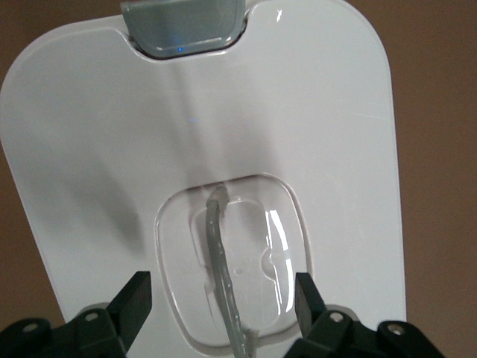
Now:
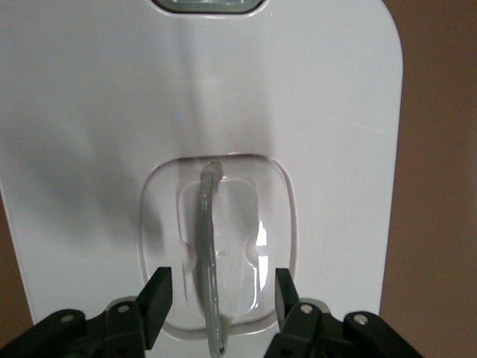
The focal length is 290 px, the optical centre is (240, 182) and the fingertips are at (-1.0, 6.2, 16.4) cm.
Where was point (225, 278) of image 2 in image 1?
[246, 293]
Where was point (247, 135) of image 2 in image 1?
[248, 157]
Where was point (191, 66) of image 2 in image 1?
[184, 103]
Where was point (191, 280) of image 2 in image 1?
[214, 299]
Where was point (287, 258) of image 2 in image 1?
[303, 268]
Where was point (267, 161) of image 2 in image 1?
[270, 179]
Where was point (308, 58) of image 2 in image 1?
[294, 76]
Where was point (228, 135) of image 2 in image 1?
[230, 160]
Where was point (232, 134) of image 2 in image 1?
[233, 159]
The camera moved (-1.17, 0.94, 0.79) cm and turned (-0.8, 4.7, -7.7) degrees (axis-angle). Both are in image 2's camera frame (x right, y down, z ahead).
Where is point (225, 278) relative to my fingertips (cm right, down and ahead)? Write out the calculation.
Match in image 1: (246, 293)
Lens distortion: small
Without the rotation = (246, 293) rotated by (0.8, -4.7, 7.7) degrees = (208, 287)
Shift in x = 208 - 225 = -17 px
Pixels from centre = 208 - 240 = -32 px
Depth = (focal length * move right - pixels from centre * move ahead) / shift = (290 * (-1.17) - (-32) * 0.79) / (-17) = (-339.3 - (-25.28)) / (-17) = -314.02 / (-17) = 18.5 cm
Right of the camera = (x - centre x) * depth / focal length = (225 - 240) * 18.5 / 290 = -1.0 cm
Down from the camera = (y - centre y) * depth / focal length = (278 - 182) * 18.5 / 290 = 6.1 cm
From the fingertips = (right, down, depth) - fingertips = (-1.0, 6.1, 18.5) - (-1.0, 6.2, 16.4) = (0.0, -0.1, 2.1) cm
Between the fingers? no
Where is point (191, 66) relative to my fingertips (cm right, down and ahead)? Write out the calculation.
Match in image 1: (184, 103)
Lens distortion: small
Without the rotation = (184, 103) rotated by (0.8, -4.7, 7.7) degrees = (170, 89)
Shift in y = 89 - 66 = 23 px
Pixels from centre = 89 - 182 = -93 px
Depth = (focal length * move down - pixels from centre * move ahead) / shift = (290 * 0.94 - (-93) * 0.79) / 23 = (272.6 - (-73.47)) / 23 = 346.07 / 23 = 15.0 cm
Right of the camera = (x - centre x) * depth / focal length = (191 - 240) * 15.0 / 290 = -2.5 cm
Down from the camera = (y - centre y) * depth / focal length = (66 - 182) * 15.0 / 290 = -6.0 cm
From the fingertips = (right, down, depth) - fingertips = (-2.5, -6.0, 15.0) - (-1.0, 6.2, 16.4) = (-1.5, -12.2, -1.4) cm
Between the fingers? no
